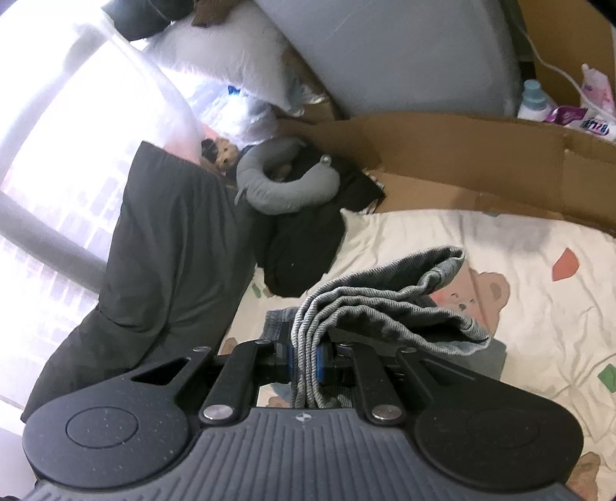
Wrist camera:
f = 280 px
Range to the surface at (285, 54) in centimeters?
56.2
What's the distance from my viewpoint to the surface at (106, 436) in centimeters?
4.0
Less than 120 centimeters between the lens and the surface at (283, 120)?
Yes.
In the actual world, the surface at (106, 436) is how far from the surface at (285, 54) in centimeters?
75.4
